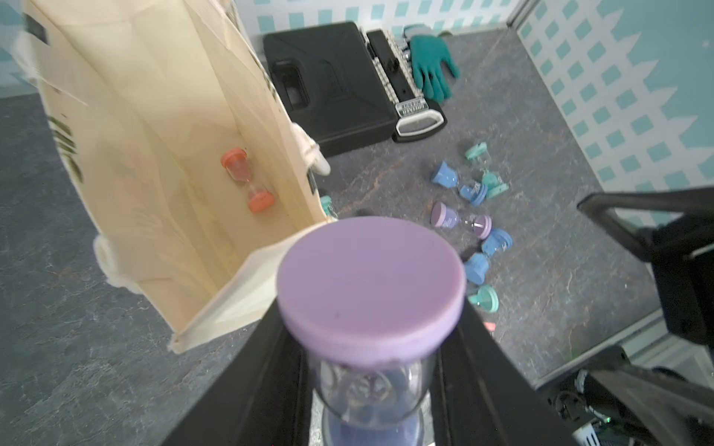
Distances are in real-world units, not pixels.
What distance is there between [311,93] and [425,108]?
22.9cm

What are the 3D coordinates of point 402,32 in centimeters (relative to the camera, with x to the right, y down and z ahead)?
(10.3, -40.3, 58.5)

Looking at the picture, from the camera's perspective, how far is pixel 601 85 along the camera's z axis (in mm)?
562

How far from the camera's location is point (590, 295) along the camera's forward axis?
0.49m

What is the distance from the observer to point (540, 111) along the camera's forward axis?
0.64 m

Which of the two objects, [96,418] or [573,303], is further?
[573,303]

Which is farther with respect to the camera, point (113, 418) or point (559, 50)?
point (559, 50)

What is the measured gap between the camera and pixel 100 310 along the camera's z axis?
35.3 centimetres

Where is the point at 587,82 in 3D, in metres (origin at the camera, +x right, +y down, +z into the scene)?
(0.537, -0.293, 0.584)

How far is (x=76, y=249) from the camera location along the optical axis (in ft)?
1.22

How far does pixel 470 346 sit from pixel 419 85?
0.55 metres

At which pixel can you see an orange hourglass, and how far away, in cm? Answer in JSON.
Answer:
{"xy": [247, 179], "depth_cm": 41.8}

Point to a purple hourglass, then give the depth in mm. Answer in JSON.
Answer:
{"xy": [370, 285], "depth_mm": 70}

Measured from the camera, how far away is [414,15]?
57.2 centimetres

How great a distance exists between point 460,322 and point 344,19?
60.3 centimetres

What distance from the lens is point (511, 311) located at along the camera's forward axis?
1.502 ft

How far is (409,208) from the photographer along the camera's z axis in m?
0.48
